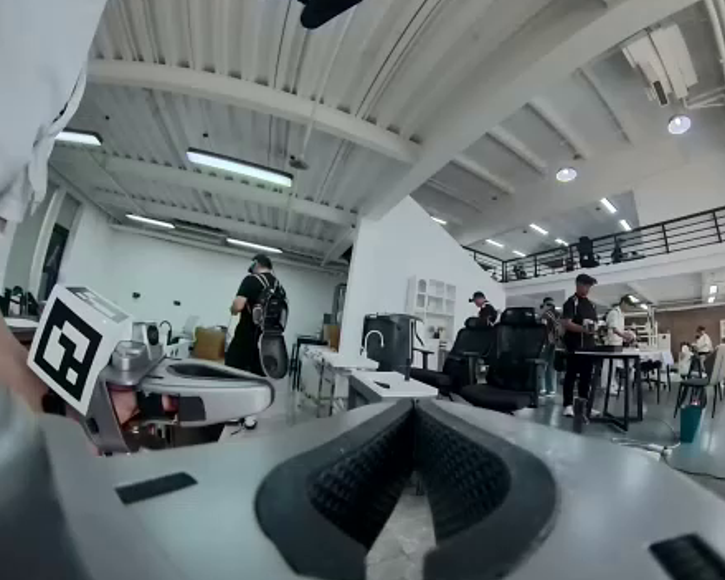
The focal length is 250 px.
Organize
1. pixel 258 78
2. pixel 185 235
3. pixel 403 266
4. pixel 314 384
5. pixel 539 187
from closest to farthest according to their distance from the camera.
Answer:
pixel 258 78 → pixel 314 384 → pixel 403 266 → pixel 185 235 → pixel 539 187

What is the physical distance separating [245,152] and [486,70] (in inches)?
107.06

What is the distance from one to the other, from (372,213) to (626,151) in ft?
23.160

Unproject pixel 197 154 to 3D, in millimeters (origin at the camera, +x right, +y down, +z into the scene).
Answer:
(-1849, -1408, 2351)

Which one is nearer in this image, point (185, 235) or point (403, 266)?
point (403, 266)

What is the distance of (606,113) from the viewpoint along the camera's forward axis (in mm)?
3282

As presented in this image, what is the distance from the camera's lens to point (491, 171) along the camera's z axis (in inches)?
269.66

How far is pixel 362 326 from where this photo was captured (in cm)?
354.0

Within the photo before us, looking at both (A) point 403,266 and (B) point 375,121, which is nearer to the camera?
(B) point 375,121

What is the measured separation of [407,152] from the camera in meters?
2.145

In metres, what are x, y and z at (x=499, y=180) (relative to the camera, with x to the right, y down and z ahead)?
(4.483, -3.679, 7.058)

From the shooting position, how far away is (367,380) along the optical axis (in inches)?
75.04

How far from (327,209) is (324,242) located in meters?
1.679

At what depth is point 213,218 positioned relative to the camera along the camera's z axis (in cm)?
491.9

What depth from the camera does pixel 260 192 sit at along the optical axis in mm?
3602

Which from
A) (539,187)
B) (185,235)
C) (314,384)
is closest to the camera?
(314,384)

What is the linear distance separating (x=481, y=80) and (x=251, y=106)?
6.028 ft

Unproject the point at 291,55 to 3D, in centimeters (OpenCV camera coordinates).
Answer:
(-62.0, -172.0, 144.9)

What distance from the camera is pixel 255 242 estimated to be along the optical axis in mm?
5668

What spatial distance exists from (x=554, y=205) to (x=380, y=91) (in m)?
7.195

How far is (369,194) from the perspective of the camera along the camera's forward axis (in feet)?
10.868

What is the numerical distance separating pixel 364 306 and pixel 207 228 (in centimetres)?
436.7

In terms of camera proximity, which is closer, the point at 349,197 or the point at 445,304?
the point at 349,197
